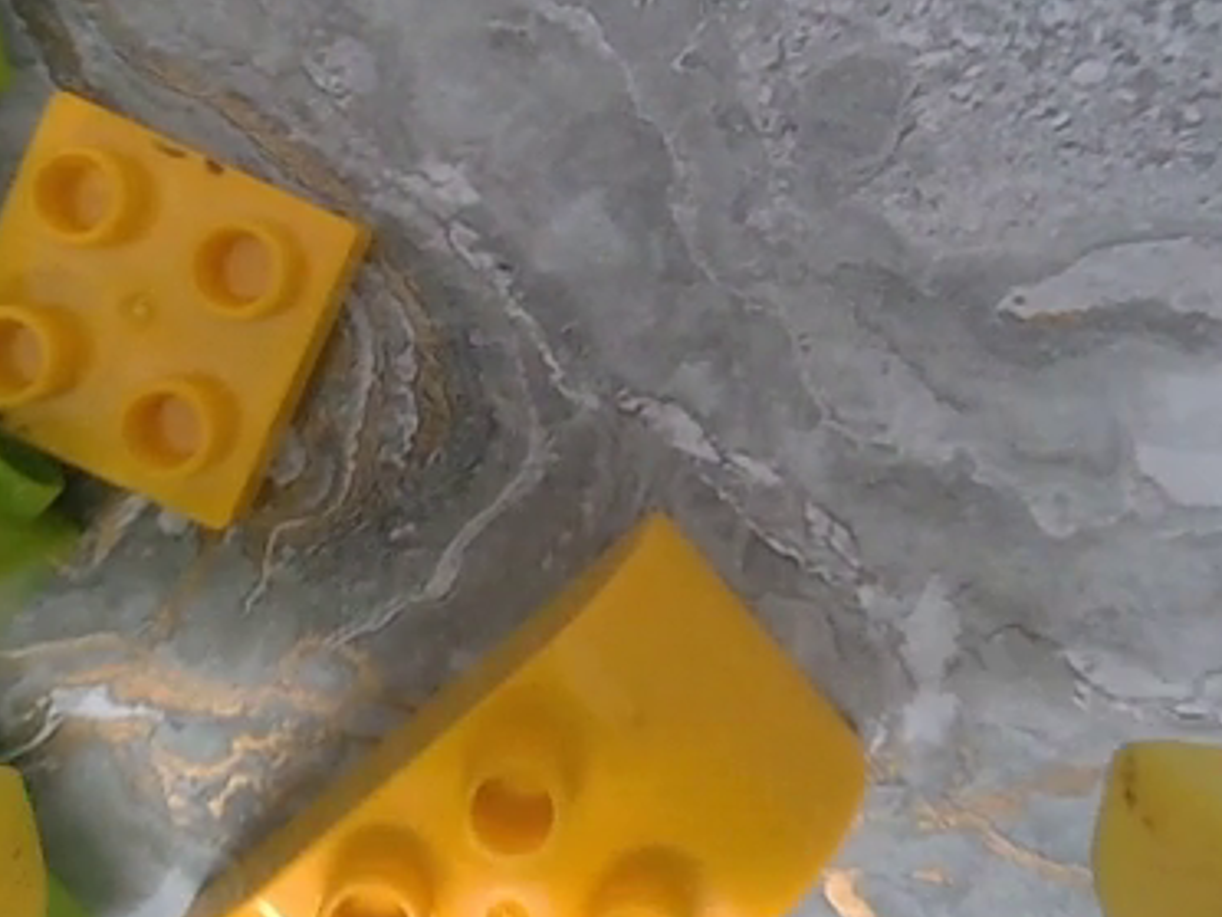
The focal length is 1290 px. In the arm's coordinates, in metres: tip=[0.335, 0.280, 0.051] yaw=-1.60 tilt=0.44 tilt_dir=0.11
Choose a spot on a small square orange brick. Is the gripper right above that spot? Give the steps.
Small square orange brick: pixel (159, 294)
Where the gripper would land: (579, 740)
Offset right in the picture ≈ -0.038 m
Offset up in the picture ≈ 0.039 m
Picture right, in the arm's axes = (cos(yaw), sin(yaw)) = (cos(-1.60), sin(-1.60)) = (-0.029, -1.000)
Picture up, in the arm's axes = (-sin(yaw), cos(yaw)) = (1.000, -0.029)
Move = offset right · picture right + offset up · picture up = -0.038 · (-0.029, -1.000) + 0.039 · (1.000, -0.029) = (0.040, 0.037) m
Goal = tip + move = (0.335, 0.280) + (0.040, 0.037) = (0.375, 0.317) m
Distance to move = √(0.040² + 0.037²) = 0.054 m
Lined up (within 0.02 m)? 0.054 ≥ 0.02, so no
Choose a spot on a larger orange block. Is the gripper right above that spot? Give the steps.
Larger orange block: pixel (625, 797)
Where the gripper would land: (579, 740)
Offset right in the picture ≈ 0.004 m
Offset up in the picture ≈ -0.005 m
Picture right, in the arm's axes = (cos(yaw), sin(yaw)) = (cos(-1.60), sin(-1.60)) = (-0.029, -1.000)
Picture up, in the arm's axes = (-sin(yaw), cos(yaw)) = (1.000, -0.029)
Move = offset right · picture right + offset up · picture up = 0.004 · (-0.029, -1.000) + (-0.005) · (1.000, -0.029) = (-0.005, -0.004) m
Goal = tip + move = (0.335, 0.280) + (-0.005, -0.004) = (0.330, 0.276) m
Distance to move = √((-0.005)² + (-0.004)²) = 0.006 m
Lined up (within 0.02 m)? 0.006 < 0.02, so yes
